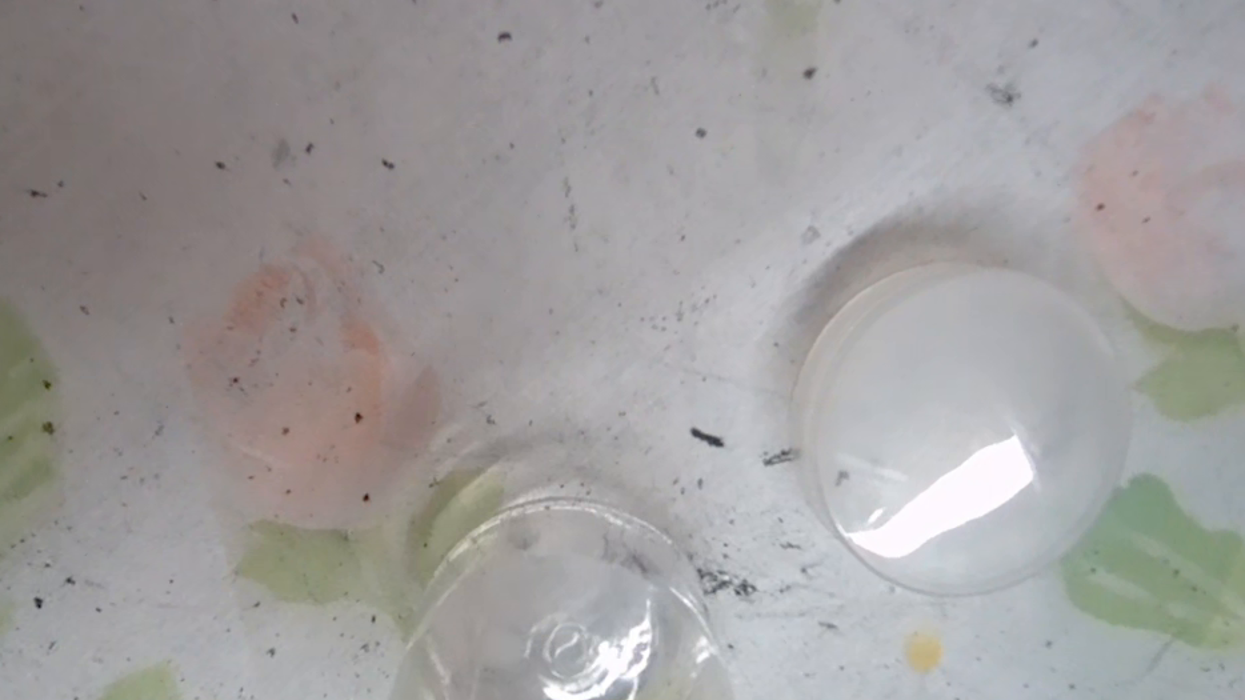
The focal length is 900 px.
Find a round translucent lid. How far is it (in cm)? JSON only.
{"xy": [961, 388], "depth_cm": 16.7}
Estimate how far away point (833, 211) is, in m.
0.161
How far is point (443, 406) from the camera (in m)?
0.168
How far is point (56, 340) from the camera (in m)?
0.165
